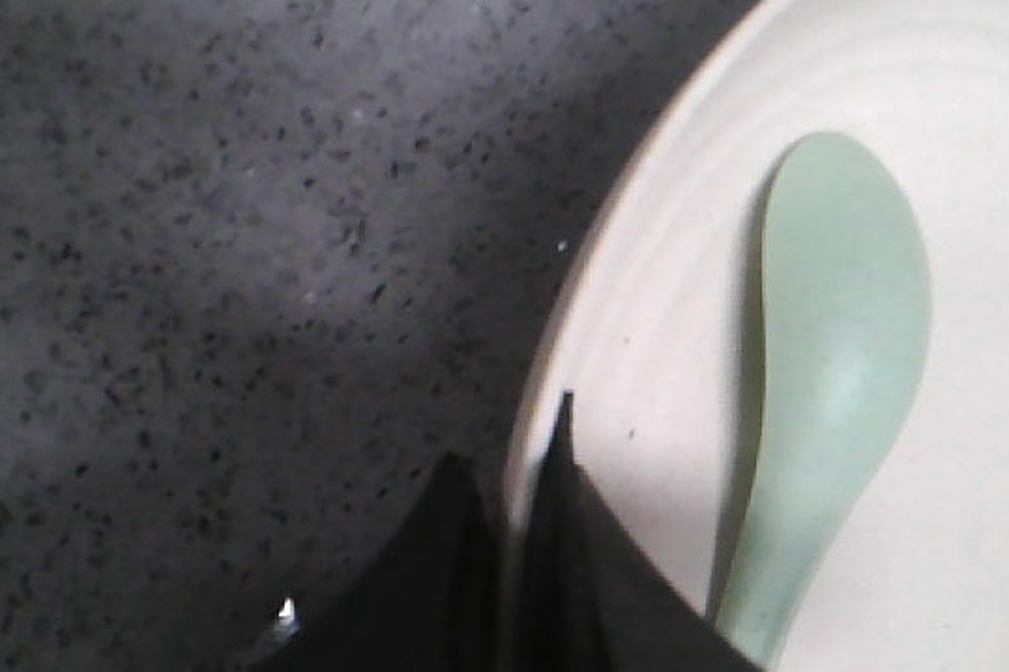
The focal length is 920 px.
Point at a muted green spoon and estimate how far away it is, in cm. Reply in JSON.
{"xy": [845, 257], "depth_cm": 18.2}
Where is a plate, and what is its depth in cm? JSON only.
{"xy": [950, 38], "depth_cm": 18.4}
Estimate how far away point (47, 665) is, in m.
0.13
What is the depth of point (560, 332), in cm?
12.2
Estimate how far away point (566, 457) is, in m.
0.11
